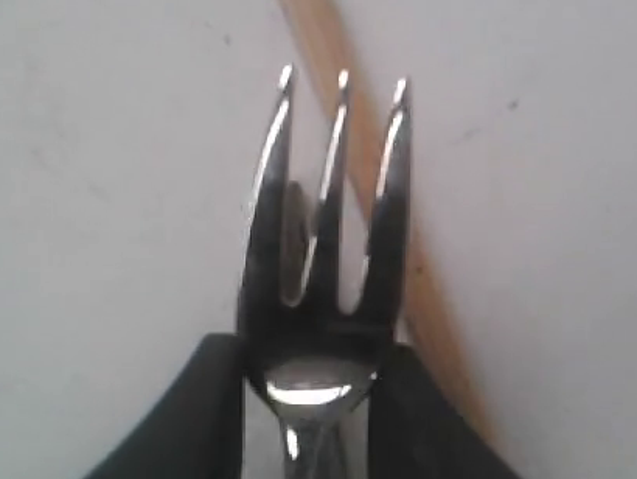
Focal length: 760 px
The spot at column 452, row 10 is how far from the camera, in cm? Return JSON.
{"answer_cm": 13.1}
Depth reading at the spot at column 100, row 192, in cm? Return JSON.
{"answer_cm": 12.9}
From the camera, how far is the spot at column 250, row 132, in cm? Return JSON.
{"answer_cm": 13.0}
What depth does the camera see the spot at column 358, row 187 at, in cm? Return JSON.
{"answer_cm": 13.0}
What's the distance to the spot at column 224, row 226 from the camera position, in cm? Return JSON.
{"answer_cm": 13.2}
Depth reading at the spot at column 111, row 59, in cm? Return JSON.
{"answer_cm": 12.6}
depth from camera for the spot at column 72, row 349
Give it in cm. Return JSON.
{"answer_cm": 13.2}
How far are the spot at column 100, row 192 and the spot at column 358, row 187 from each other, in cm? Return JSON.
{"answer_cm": 4.4}
